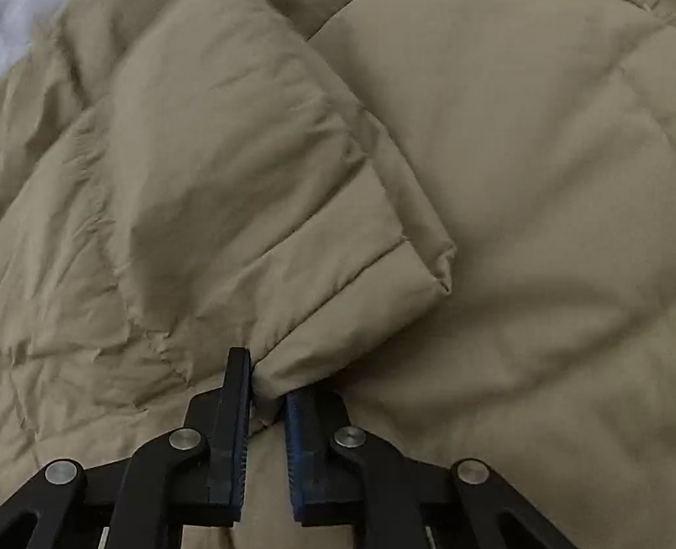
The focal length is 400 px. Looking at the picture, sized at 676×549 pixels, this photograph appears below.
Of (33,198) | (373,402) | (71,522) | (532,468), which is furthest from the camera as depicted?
(33,198)

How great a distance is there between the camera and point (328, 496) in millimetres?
70

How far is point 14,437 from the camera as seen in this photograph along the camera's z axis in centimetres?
13.7

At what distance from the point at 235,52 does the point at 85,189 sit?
0.078 m

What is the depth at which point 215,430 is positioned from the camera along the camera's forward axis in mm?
79

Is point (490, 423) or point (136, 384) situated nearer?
point (490, 423)

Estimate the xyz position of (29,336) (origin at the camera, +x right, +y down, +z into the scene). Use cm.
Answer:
(-12.7, 2.8, 13.2)

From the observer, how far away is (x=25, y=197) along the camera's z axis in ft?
0.480

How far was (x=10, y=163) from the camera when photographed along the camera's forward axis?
0.152m

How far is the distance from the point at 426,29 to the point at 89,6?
0.493ft

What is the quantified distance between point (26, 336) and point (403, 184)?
15.8 cm

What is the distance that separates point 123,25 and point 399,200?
144 millimetres

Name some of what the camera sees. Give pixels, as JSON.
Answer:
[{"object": "jacket", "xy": [568, 127]}]

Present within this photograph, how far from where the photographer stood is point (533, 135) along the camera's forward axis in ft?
0.256

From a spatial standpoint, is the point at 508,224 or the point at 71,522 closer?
the point at 71,522

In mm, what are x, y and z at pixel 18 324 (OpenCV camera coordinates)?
(-138, 24, 136)

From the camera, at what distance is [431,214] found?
88 millimetres

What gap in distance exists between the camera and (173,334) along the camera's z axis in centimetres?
11.1
